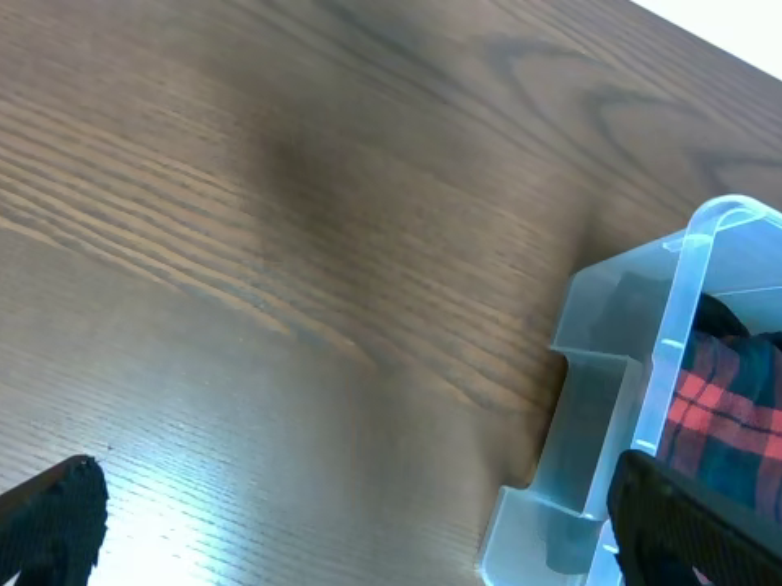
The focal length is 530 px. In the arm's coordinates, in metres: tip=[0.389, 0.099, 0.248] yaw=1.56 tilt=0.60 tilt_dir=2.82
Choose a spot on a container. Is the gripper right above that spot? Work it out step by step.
Container: pixel (745, 254)
Going straight down, the gripper lands at: (260, 389)
Offset right in the image ~ 0.267 m
Offset up in the image ~ 0.081 m
Image right, in the arm's axes = (cos(yaw), sin(yaw)) = (cos(1.56), sin(1.56)) = (0.011, 1.000)
Image up, in the arm's axes = (-sin(yaw), cos(yaw)) = (-1.000, 0.011)
Move = offset right * image right + offset up * image up = 0.267 * (0.011, 1.000) + 0.081 * (-1.000, 0.011) = (-0.078, 0.268) m
Goal = tip + move = (0.389, 0.099) + (-0.078, 0.268) = (0.311, 0.367) m
Distance to move = sqrt((-0.078)**2 + 0.268**2) = 0.279 m
Lined up (within 0.02 m)? 0.279 >= 0.02, so no
